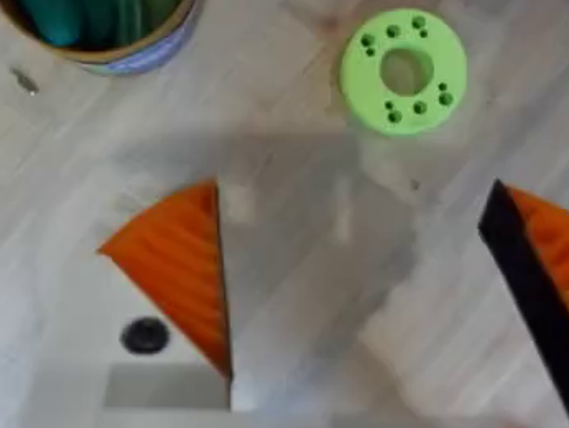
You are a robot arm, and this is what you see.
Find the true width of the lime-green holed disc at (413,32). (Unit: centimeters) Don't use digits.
nine centimetres

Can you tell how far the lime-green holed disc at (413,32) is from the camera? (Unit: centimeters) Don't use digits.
forty-two centimetres

